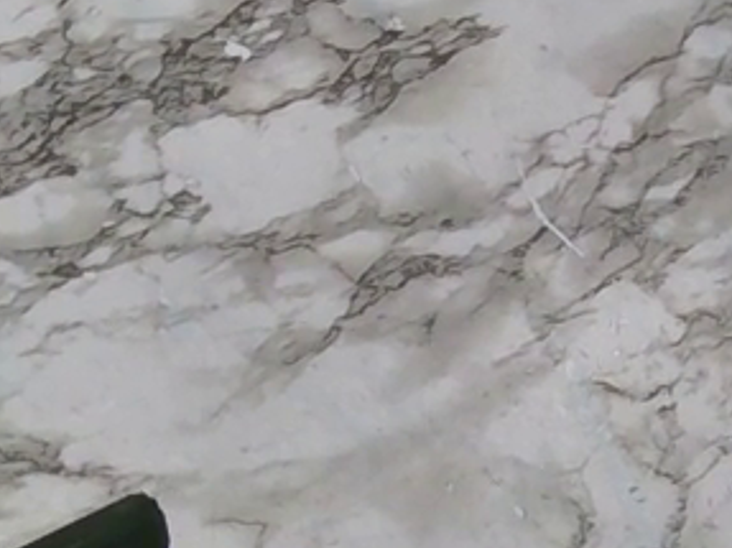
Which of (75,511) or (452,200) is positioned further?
(452,200)

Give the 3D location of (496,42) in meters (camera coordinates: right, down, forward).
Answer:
(0.048, -0.082, 0.401)

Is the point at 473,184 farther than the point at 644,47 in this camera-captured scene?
No

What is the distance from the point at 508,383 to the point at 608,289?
0.165 ft

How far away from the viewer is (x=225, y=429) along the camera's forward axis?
344mm

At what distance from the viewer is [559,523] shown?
13.57 inches

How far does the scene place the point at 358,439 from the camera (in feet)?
1.139

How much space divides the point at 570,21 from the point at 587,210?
74mm

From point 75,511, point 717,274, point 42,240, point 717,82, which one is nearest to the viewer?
point 75,511

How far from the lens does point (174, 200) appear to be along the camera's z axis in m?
0.367

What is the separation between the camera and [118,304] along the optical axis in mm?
354

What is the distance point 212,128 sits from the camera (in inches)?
14.84

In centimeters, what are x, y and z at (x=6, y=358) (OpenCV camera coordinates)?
(-10.4, 2.6, 34.4)

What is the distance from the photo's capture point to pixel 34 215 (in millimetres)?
360

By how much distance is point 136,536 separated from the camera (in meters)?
0.140

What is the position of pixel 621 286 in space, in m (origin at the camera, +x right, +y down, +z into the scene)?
(0.088, 0.004, 0.375)

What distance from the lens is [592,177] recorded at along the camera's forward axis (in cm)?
38.8

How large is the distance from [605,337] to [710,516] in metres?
0.070

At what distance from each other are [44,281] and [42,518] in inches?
2.83

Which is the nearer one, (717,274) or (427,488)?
(427,488)

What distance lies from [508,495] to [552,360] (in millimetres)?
48

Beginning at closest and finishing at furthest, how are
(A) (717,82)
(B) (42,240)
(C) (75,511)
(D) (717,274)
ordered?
(C) (75,511) → (B) (42,240) → (D) (717,274) → (A) (717,82)

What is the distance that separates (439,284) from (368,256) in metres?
0.025
